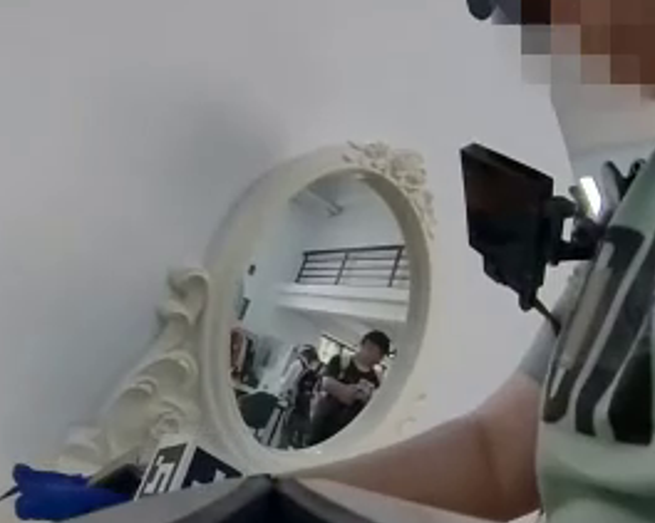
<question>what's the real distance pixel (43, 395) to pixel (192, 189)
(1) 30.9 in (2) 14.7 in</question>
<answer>2</answer>
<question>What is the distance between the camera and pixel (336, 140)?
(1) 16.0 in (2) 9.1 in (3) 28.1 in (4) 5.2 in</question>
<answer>3</answer>
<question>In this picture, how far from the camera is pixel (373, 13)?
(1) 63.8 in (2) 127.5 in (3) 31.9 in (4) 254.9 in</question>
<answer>3</answer>
